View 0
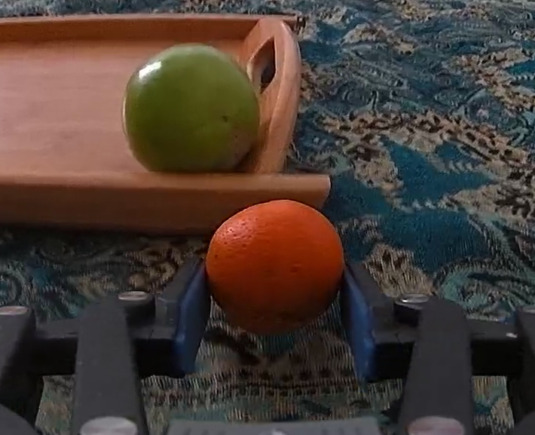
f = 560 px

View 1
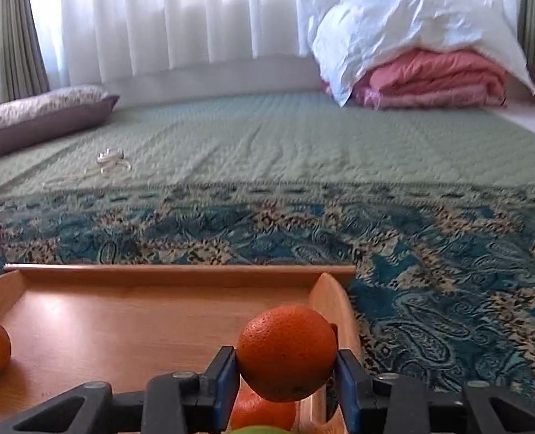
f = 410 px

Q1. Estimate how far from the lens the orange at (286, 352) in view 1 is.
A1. That's 12.1 cm.

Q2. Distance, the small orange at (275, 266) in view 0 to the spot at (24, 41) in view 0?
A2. It comes to 38.2 cm.

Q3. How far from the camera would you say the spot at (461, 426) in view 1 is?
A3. About 7.6 cm.

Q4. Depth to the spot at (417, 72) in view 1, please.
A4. Its depth is about 112.0 cm.

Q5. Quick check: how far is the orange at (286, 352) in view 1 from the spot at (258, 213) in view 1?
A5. Around 37.9 cm.

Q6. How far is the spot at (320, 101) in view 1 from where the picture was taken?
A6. Depth: 134.3 cm.

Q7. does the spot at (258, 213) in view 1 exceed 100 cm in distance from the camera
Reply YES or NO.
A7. NO

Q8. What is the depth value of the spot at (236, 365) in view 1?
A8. The depth is 12.5 cm.

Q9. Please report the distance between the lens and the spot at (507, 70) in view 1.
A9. The spot at (507, 70) in view 1 sits about 112.6 cm away.

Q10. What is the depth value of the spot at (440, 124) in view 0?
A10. About 30.1 cm.

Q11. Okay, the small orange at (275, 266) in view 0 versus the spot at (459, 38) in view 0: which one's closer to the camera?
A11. The small orange at (275, 266) in view 0 is nearer.

